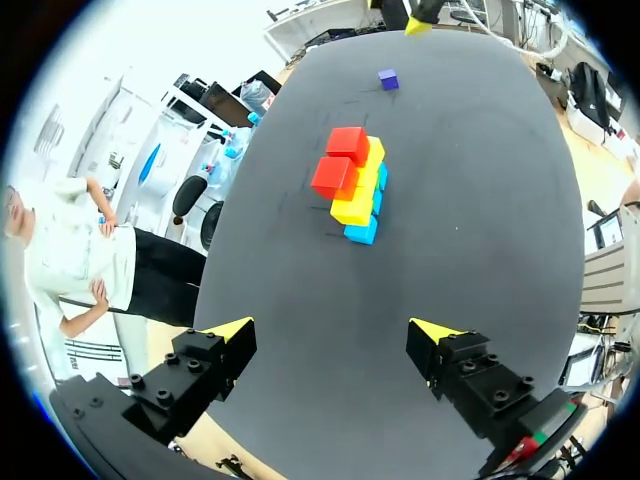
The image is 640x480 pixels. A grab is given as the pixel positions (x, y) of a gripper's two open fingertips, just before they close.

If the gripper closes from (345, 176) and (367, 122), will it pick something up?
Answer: No

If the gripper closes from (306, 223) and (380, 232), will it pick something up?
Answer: No

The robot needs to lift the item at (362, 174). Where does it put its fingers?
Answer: [[310, 194], [372, 207]]

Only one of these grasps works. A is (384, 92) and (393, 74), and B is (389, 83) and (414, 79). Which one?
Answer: A

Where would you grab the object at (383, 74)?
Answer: [[377, 85], [402, 80]]

